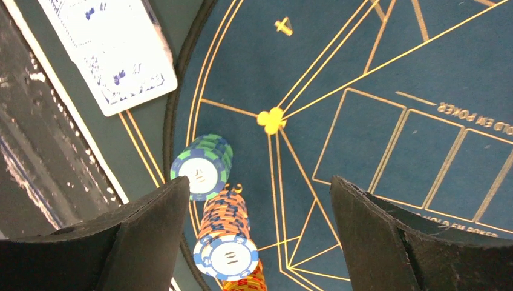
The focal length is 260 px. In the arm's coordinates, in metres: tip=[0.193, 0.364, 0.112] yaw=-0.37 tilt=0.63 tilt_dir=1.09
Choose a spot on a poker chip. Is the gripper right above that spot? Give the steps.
Poker chip: at (202, 163)
Going straight down, the gripper lands at: (250, 158)
Gap right in the image ≈ -0.036 m
Gap up in the image ≈ 0.008 m
Image right, in the arm's axes = (cos(yaw), sin(yaw)) = (cos(-0.37), sin(-0.37)) = (0.932, -0.362)
Image up, in the arm's axes = (-sin(yaw), cos(yaw)) = (0.362, 0.932)
Move = gap right × image right + gap up × image up = -0.036 × (0.932, -0.362) + 0.008 × (0.362, 0.932) = (-0.031, 0.020) m
New position = tip + move = (0.193, 0.364) + (-0.031, 0.020) = (0.162, 0.384) m
Length of the move = √((-0.031)² + 0.020²) = 0.037 m
Lined up (within 0.02 m)? 0.037 ≥ 0.02, so no
